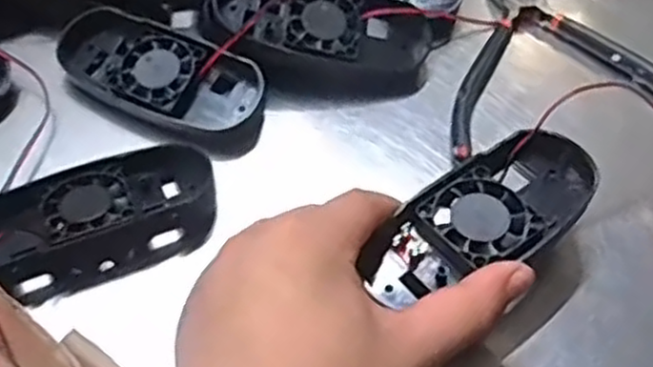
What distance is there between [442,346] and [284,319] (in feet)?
0.191

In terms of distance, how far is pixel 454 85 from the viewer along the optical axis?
15.56 inches

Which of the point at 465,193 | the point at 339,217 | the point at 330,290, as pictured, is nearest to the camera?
the point at 330,290

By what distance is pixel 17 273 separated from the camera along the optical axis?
0.294m

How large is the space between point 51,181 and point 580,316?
0.803ft

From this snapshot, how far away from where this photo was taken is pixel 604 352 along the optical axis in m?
0.303

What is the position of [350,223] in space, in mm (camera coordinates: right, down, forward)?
(9, 15, 263)

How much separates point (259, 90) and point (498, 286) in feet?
0.548

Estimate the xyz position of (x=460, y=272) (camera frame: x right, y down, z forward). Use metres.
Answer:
(0.054, 0.036, 0.291)

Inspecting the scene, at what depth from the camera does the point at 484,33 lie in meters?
0.415

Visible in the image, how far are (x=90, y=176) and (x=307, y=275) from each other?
144mm

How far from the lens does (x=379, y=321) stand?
244 millimetres

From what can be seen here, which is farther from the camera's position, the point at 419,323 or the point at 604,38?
the point at 604,38

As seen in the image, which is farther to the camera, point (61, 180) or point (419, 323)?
point (61, 180)

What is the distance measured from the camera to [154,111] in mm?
359

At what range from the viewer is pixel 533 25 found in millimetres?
419

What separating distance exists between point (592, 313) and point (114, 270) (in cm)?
20.9

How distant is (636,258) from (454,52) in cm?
15.0

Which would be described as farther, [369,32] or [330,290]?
[369,32]

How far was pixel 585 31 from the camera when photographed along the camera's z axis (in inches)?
16.03

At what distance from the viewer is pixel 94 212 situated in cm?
31.5

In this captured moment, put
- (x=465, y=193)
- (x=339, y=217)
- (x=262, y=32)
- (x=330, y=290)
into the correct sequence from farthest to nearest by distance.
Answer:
1. (x=262, y=32)
2. (x=465, y=193)
3. (x=339, y=217)
4. (x=330, y=290)

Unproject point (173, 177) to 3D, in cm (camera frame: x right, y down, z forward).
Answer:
(-7.4, -0.3, 34.5)
